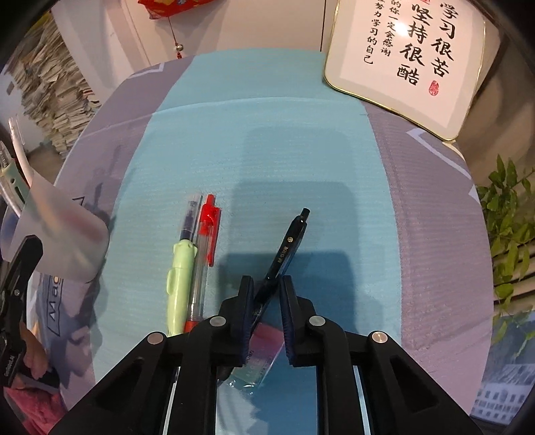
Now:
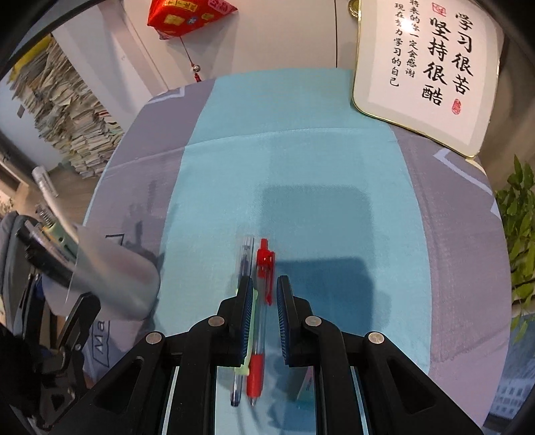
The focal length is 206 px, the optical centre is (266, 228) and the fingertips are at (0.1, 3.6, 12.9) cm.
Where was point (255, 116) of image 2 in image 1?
[225, 86]
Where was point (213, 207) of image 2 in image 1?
[168, 168]
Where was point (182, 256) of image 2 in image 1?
[131, 216]
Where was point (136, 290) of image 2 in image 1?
[86, 249]
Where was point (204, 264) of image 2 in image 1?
[152, 224]
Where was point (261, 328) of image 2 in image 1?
[198, 287]
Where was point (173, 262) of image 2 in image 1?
[123, 223]
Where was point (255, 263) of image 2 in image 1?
[198, 219]
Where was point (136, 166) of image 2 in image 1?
[105, 133]
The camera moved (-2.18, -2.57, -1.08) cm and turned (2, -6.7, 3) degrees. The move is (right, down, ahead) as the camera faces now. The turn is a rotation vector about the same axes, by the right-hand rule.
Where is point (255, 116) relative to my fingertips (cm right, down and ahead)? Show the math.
Same point in image 1: (225, 86)
Lens distortion: too large to triangulate
Estimated depth ≈ 23.0 cm
Right of the camera ≈ -1.3 cm
Down from the camera ≈ -14.0 cm
From the fingertips = (right, down, depth) - fingertips = (-1.3, -14.0, 23.0) - (0.1, 3.6, 12.9) = (-1.4, -17.6, 10.1) cm
Would closing now pinch that exact spot? no
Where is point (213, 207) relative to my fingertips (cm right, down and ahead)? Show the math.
Same point in image 1: (168, 168)
Lens distortion: too large to triangulate
Estimated depth ≈ 19.0 cm
Right of the camera = (x - centre x) * depth / focal length = (213 - 266) * 19.0 / 206 = -4.9 cm
Down from the camera = (y - centre y) * depth / focal length = (207 - 228) * 19.0 / 206 = -1.9 cm
From the fingertips = (right, down, depth) - fingertips = (-4.9, -1.9, 19.0) - (0.1, 3.6, 12.9) = (-5.0, -5.5, 6.1) cm
Would closing now pinch that exact spot? no
